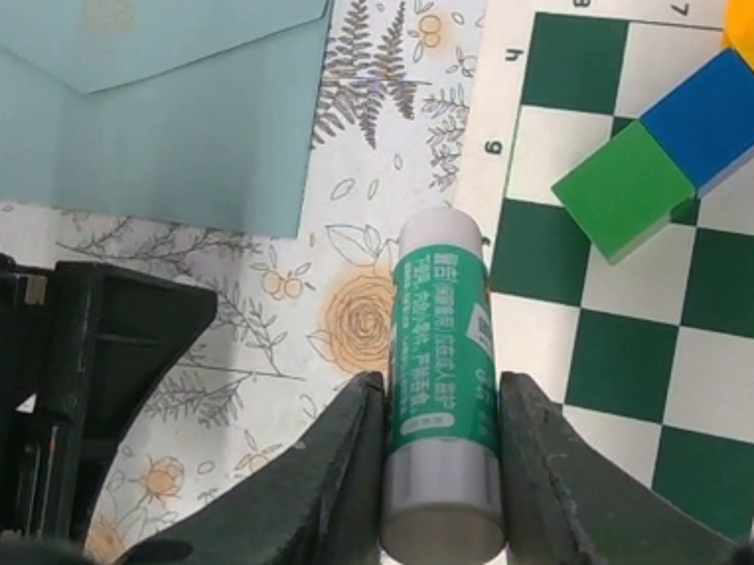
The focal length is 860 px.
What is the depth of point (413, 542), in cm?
12.8
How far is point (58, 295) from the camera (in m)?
0.283
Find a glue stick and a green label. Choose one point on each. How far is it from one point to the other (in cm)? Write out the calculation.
Glue stick: pixel (443, 508), depth ~ 12.4 cm
Green label: pixel (443, 317), depth ~ 15.4 cm
Difference in the image plane ~ 2.7 cm
Depth difference = 15.4 - 12.4 = 3.0 cm
Straight-line distance = sqrt(difference in the image plane**2 + depth difference**2) = sqrt(2.7**2 + 3.0**2) = 4.0 cm
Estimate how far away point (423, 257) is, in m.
0.167
